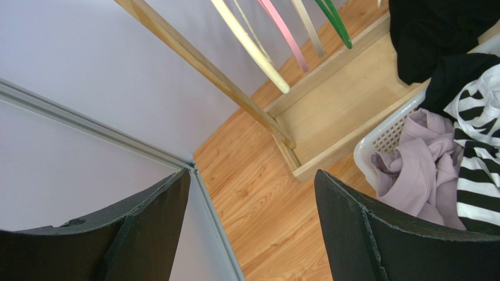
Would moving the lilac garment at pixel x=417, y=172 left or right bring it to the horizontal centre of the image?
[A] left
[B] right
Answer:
A
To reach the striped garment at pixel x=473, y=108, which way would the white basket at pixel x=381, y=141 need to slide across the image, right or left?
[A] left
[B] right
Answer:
B
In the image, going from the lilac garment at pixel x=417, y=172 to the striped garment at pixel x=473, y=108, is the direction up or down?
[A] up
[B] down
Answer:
A
